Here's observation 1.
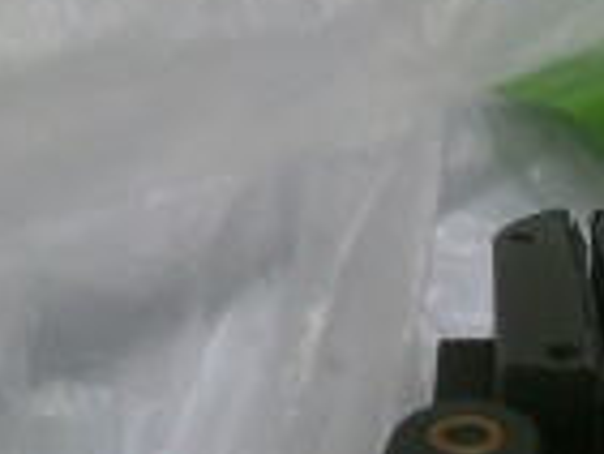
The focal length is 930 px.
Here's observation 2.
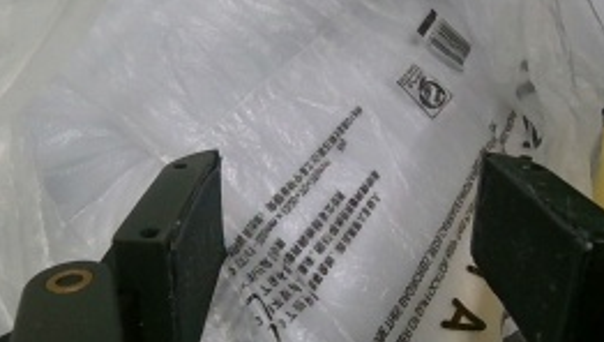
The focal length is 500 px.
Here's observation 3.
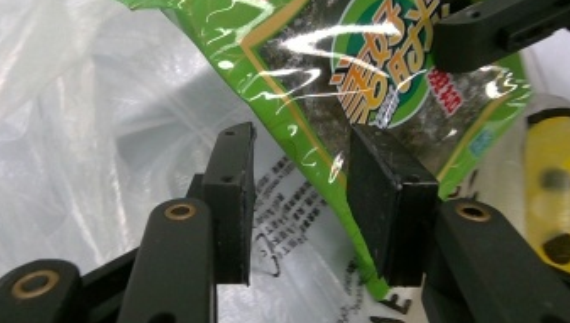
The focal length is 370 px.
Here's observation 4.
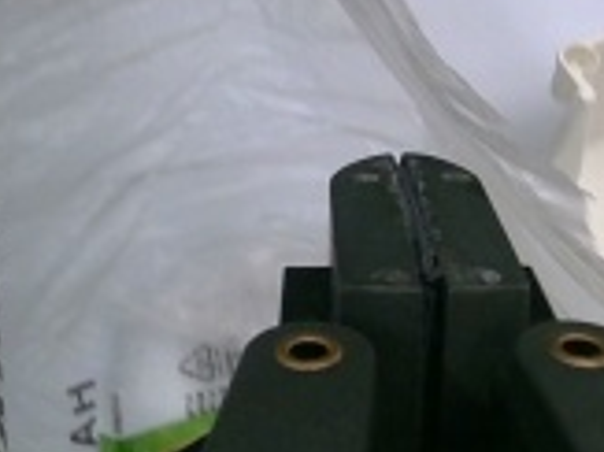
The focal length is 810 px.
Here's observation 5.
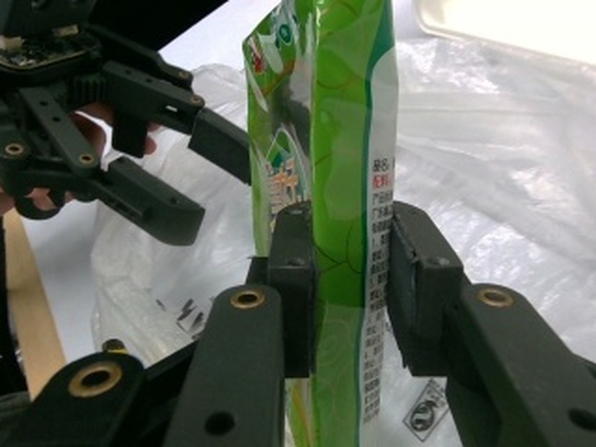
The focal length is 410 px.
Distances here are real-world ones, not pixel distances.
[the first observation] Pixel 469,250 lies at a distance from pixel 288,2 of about 0.051 m.
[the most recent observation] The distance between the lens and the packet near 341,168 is 0.080 m.
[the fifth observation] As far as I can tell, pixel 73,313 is 0.288 m from the camera.
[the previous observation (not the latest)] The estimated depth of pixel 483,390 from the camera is 0.082 m.
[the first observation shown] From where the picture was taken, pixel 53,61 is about 0.137 m away.
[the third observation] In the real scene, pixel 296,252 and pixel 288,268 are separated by 0.007 m, point to point.
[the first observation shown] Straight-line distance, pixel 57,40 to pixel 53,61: 0.003 m.
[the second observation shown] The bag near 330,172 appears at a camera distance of 0.176 m.
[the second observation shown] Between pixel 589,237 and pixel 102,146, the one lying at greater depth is pixel 102,146.
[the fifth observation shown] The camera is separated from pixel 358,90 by 0.075 m.
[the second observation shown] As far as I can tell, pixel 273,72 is 0.185 m from the camera.
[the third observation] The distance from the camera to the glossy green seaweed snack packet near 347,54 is 0.130 m.
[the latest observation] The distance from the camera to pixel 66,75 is 0.191 m.
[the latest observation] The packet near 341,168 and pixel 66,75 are 0.169 m apart.
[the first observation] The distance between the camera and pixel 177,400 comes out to 0.108 m.
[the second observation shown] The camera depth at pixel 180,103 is 0.164 m.
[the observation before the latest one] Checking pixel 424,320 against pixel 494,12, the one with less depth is pixel 424,320.
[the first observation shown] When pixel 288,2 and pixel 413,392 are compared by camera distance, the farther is pixel 288,2.
